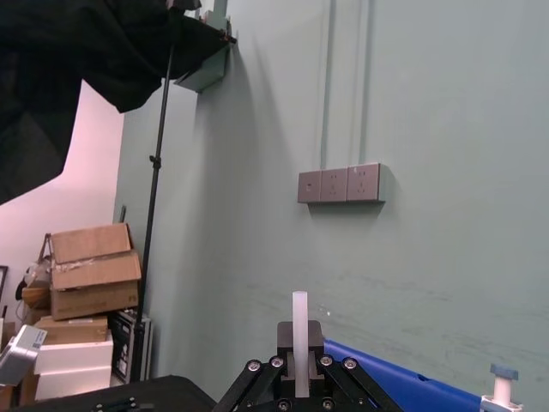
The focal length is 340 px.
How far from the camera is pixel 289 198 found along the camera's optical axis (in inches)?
40.95

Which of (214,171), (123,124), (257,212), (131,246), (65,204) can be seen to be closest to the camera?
(257,212)

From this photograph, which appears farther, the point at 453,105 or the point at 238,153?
the point at 238,153

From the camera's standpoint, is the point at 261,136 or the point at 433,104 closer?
the point at 433,104

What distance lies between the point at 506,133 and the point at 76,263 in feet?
5.88

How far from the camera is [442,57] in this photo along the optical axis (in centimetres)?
71.7

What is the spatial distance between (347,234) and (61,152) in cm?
102.1

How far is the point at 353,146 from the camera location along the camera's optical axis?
871 millimetres

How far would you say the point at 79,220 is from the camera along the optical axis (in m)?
2.39

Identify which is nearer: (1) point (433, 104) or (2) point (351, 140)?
(1) point (433, 104)

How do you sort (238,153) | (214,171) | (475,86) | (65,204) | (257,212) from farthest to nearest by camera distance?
(65,204)
(214,171)
(238,153)
(257,212)
(475,86)

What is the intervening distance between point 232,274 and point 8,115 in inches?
35.25

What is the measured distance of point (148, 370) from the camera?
66.10 inches

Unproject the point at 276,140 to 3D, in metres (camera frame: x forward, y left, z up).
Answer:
(1.115, 0.004, 0.234)

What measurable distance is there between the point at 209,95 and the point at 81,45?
1.846ft

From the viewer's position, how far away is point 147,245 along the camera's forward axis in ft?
3.87

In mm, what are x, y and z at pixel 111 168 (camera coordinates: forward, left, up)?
(2505, 1237, 319)

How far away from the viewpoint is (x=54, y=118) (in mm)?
1164

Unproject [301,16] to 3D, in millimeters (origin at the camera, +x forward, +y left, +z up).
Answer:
(1078, -76, 626)

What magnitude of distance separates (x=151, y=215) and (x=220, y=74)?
66.5 cm

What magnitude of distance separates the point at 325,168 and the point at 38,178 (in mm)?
942

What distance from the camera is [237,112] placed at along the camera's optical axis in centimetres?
131.3

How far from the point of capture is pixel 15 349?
0.32 meters
